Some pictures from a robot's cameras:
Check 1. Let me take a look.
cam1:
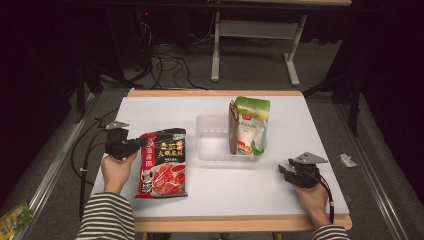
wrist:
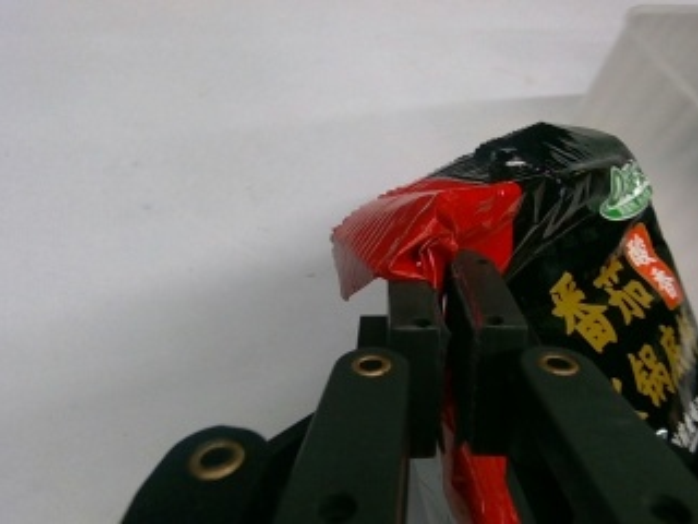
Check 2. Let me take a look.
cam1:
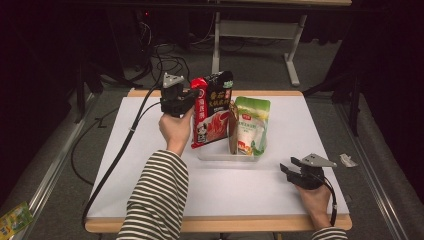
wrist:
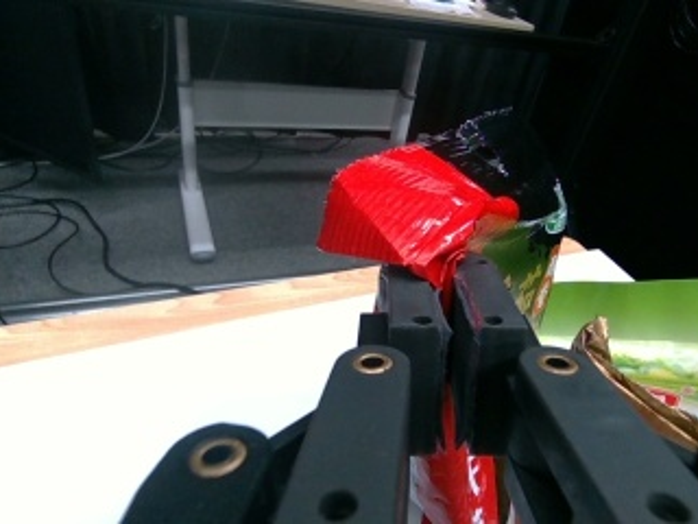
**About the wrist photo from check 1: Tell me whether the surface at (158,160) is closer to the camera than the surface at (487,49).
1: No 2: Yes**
2

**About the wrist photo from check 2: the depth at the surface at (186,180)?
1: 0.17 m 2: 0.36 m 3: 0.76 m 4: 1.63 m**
4

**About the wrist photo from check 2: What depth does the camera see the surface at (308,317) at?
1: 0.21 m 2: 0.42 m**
2

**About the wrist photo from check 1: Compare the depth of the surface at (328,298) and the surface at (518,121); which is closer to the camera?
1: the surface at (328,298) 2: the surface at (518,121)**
1

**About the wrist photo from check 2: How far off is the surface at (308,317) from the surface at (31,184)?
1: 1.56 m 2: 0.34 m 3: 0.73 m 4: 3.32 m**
1

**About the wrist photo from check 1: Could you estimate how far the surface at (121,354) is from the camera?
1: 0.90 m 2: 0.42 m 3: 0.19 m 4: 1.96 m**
3

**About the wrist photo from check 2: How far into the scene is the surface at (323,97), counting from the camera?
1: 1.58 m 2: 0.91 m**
1

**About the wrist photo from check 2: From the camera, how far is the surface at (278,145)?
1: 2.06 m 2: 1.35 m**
1

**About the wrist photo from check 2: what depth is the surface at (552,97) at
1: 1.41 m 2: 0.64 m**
1

